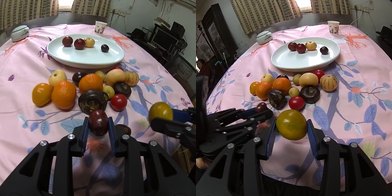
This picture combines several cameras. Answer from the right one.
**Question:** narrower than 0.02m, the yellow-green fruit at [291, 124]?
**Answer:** nope

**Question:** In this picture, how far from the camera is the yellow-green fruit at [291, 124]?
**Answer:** Approximately 4.0in.

